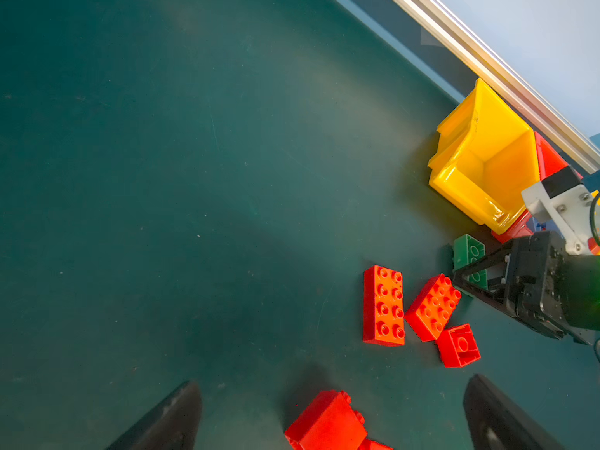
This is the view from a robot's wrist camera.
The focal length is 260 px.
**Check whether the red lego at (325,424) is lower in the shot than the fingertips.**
yes

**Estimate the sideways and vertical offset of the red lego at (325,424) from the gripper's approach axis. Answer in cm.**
left by 0.2 cm, down by 8.6 cm

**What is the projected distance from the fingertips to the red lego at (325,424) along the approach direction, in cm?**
3.6 cm

